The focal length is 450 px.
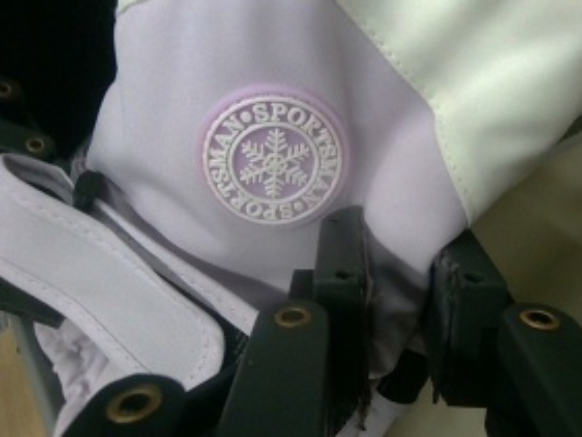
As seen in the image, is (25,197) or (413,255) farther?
(25,197)

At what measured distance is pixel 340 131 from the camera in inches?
3.57

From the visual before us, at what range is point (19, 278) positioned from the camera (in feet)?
0.401

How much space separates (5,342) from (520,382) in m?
0.335

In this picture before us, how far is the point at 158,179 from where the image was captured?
0.335ft

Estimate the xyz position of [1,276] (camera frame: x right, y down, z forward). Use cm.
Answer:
(-7.5, 1.5, 12.6)

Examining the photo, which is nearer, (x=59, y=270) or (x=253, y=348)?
(x=253, y=348)

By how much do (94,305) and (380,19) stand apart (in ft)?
0.275

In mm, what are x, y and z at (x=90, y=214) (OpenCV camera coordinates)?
(-47, -1, 112)

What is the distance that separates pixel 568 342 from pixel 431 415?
117 mm

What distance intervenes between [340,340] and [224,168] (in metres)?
0.043

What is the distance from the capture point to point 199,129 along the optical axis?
0.307 feet

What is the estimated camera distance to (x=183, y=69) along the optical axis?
3.57 inches

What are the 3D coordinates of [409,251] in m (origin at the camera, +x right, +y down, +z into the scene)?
(0.025, 0.007, 0.091)

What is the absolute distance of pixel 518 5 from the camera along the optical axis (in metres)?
0.072

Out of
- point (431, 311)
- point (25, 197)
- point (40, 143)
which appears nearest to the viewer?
point (431, 311)

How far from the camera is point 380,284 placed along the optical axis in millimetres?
93

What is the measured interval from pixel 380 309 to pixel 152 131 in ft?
0.199

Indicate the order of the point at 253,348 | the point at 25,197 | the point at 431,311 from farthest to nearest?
the point at 25,197 > the point at 431,311 > the point at 253,348

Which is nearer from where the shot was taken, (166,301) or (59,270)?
(166,301)

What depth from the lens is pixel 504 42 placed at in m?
0.075

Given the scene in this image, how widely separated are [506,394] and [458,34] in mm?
63

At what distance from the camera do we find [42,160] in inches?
5.95
